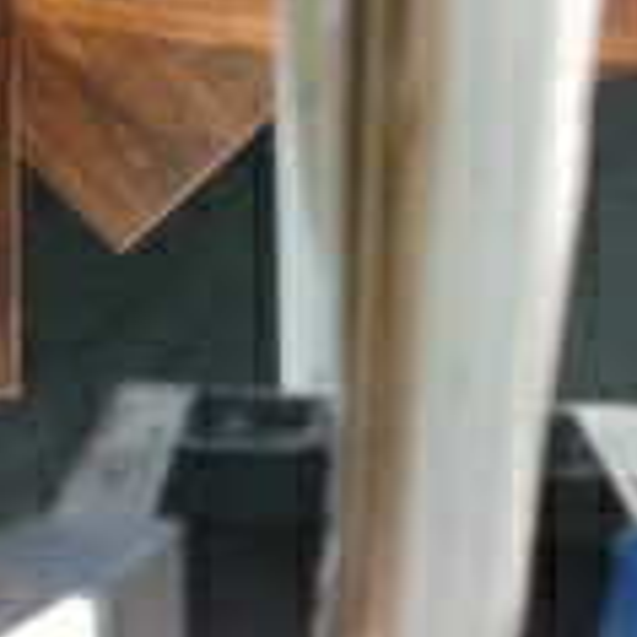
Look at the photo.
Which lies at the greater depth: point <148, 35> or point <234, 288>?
Point <234, 288>.
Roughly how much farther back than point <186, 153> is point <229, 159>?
9.9 inches.
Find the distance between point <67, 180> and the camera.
13.1 inches.
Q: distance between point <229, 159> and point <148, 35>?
10.2 inches.
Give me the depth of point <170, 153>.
13.5 inches.
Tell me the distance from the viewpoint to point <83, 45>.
13.1 inches.
